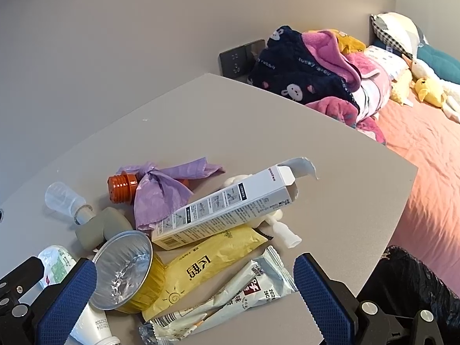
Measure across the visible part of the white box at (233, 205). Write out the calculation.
Real span ≈ 3.7 cm
Endpoints: (225, 187), (242, 223)
Span in the image = √((242 - 225)² + (223 - 187)²) = 40 px
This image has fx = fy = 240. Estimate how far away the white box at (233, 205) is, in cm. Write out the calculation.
Distance from the camera = focal length · real span / span in the image = 240 · 3.7 / 40 = 22.2 cm
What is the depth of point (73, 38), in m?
0.33
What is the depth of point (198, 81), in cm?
52.5
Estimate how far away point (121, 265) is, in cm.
23.9
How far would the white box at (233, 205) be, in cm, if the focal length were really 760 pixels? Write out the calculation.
Distance from the camera = focal length · real span / span in the image = 760 · 3.7 / 40 = 70.3 cm
